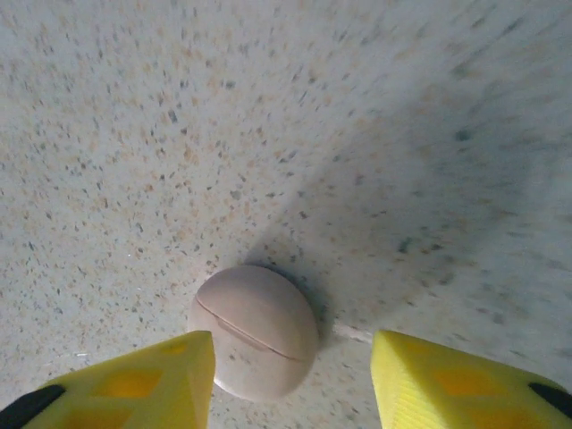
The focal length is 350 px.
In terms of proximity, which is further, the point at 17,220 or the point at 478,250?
the point at 17,220

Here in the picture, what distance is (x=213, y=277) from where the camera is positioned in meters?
0.128

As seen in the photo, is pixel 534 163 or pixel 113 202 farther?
pixel 113 202

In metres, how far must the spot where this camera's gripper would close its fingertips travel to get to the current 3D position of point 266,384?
0.035

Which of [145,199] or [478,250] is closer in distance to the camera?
[478,250]

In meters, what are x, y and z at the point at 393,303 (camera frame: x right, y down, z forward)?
(0.035, 0.028, 0.115)

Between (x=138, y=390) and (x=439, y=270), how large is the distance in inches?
3.44

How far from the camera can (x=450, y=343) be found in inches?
4.33

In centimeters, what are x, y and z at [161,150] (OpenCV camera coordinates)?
(-5.1, -2.7, 14.2)

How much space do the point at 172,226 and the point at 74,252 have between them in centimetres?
6.8

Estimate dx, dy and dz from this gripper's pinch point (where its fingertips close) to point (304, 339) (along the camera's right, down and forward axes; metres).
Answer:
(0.004, 0.006, 0.024)

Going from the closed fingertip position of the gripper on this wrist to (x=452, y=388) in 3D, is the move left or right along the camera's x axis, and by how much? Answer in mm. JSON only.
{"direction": "right", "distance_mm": 32}

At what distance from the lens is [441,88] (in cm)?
9.8

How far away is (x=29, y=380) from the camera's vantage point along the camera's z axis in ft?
0.723

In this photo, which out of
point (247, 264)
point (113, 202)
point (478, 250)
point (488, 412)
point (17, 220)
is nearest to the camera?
point (488, 412)

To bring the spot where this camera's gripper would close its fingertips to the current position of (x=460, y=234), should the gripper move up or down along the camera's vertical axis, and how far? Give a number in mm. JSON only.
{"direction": "up", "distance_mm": 30}

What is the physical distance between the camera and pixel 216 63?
0.124 meters

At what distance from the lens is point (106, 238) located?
165 millimetres

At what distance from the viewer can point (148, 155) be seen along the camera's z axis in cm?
14.5

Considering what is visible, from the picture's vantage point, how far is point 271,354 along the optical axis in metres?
0.116

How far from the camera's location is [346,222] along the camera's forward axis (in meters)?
0.116

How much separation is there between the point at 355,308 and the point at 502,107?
75 millimetres

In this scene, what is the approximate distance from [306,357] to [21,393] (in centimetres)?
22.2

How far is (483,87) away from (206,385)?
106mm

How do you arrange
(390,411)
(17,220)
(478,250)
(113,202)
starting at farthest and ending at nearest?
1. (17,220)
2. (113,202)
3. (478,250)
4. (390,411)

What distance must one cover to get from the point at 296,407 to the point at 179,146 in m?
0.114

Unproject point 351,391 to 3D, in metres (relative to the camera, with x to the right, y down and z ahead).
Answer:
(0.024, 0.064, 0.128)
